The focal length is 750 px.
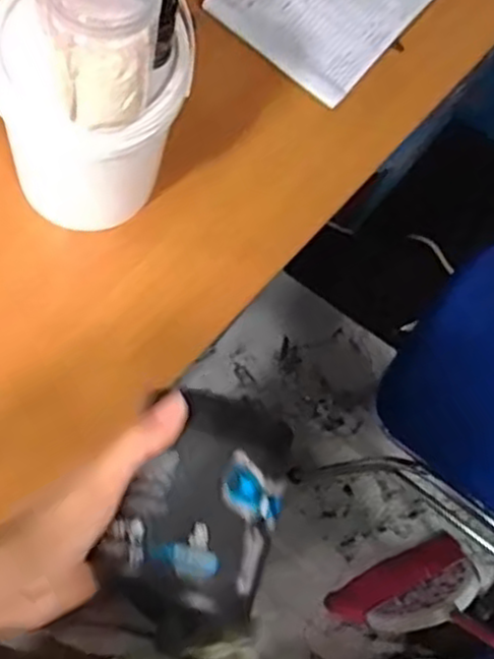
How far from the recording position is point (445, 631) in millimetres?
1548

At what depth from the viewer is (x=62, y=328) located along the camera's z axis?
2.814 feet

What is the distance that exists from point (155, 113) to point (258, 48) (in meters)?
0.372

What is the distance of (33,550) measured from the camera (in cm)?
38.1

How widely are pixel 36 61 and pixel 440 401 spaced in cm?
84.5

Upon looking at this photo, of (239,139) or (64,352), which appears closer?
(64,352)

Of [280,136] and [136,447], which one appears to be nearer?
[136,447]

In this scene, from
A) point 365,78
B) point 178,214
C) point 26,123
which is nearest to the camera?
point 26,123

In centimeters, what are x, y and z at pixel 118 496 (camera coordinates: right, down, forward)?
(-6.9, 9.0, 38.8)

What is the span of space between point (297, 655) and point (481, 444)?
0.628 metres

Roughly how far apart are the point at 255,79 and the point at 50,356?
1.519 ft

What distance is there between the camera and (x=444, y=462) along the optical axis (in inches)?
51.65

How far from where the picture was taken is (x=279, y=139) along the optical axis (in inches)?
39.80

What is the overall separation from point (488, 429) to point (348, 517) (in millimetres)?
495

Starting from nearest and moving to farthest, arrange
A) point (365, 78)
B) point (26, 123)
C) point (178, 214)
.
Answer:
point (26, 123) < point (178, 214) < point (365, 78)

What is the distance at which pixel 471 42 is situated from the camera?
1151mm

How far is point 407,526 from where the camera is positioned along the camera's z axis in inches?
67.75

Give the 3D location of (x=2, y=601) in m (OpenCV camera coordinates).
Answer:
(-0.134, 0.150, 0.384)

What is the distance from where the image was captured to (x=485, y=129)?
2197 millimetres

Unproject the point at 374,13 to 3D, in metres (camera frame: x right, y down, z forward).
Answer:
(0.160, -0.412, 1.110)

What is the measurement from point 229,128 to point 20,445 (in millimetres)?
483

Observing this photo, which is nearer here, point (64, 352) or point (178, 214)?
point (64, 352)

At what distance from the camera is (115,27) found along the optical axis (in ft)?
2.037
